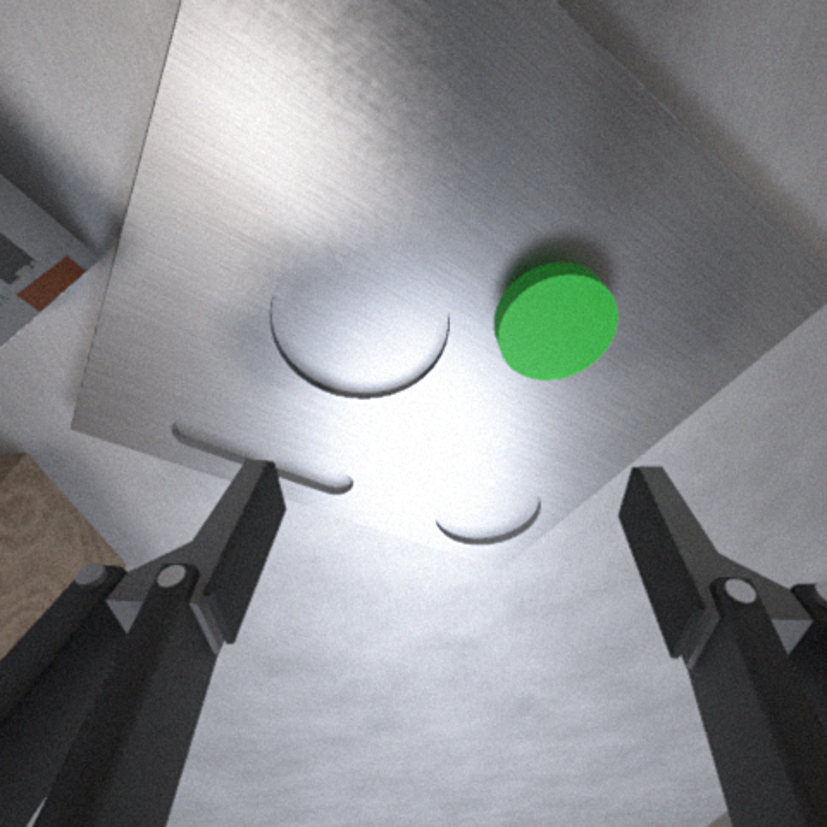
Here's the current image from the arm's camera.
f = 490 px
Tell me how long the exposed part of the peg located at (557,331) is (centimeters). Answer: 0.9
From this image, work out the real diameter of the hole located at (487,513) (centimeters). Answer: 4.6
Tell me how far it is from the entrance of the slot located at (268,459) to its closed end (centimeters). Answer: 0.4
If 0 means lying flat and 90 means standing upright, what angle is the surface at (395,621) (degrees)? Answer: 0
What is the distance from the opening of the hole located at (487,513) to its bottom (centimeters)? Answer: 0.4
